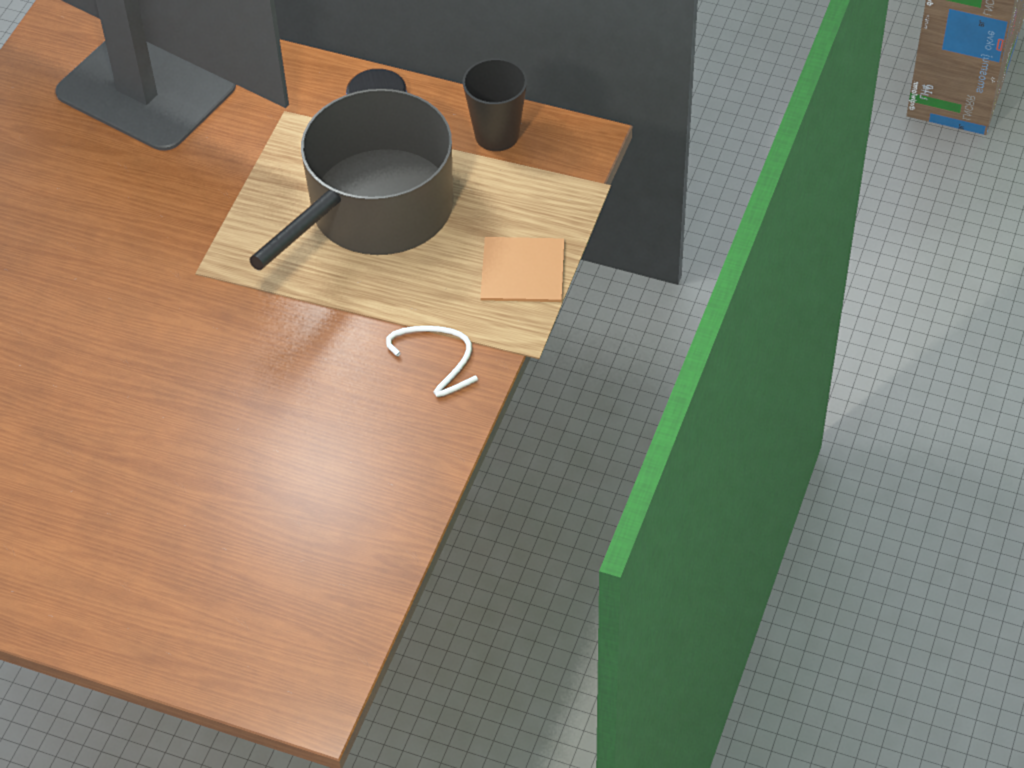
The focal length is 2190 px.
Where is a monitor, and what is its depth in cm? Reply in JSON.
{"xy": [166, 81], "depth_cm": 312.5}
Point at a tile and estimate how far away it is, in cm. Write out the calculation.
Pixel: (522, 269)
Opposite edges: (483, 268), (562, 270)
Size in the image = sqrt((562 - 483)**2 + (270 - 268)**2) = 79 px
True size ~ 10.5 cm
Distance = focal length * true size / size in the image = 2190 * 10.5 / 79 = 291.1 cm
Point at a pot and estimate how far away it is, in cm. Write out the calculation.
Pixel: (373, 163)
Opposite edges: (338, 98), (357, 252)
Size in the image = sqrt((357 - 338)**2 + (252 - 98)**2) = 155 px
True size ~ 21.4 cm
Distance = focal length * true size / size in the image = 2190 * 21.4 / 155 = 302.4 cm
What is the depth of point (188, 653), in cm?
255.9
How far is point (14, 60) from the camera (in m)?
3.173
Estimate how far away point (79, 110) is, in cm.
310.3
